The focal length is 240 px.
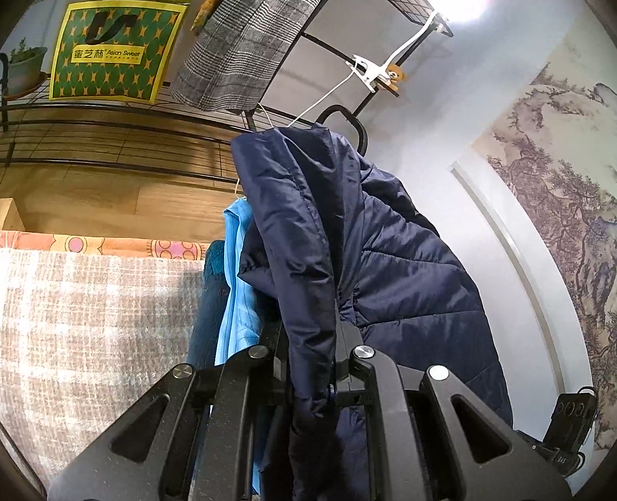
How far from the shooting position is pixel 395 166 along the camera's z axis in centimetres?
102.1

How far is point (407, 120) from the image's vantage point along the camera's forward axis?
3.132ft

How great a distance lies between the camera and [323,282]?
94 millimetres

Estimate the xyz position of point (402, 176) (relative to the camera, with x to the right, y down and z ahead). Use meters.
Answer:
(0.417, -0.326, 0.992)

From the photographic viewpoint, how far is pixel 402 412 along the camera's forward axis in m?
0.05

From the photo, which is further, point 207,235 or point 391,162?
point 391,162

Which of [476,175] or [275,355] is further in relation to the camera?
[476,175]

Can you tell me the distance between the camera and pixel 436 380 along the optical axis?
0.06 m

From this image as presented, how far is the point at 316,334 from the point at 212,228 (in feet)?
2.24

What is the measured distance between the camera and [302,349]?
0.276ft

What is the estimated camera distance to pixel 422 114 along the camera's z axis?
2.915ft

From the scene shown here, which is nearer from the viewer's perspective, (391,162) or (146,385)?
(146,385)

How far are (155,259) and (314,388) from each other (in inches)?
8.11

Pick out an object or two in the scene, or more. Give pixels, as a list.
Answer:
- plaid cover (90, 330)
- navy puffer jacket (348, 250)
- light blue garment (237, 293)

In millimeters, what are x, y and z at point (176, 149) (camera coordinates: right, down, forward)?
(-480, -364, 747)

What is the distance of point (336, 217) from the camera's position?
0.13 meters

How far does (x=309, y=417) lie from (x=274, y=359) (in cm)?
2.8

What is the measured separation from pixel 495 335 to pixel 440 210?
1.699ft
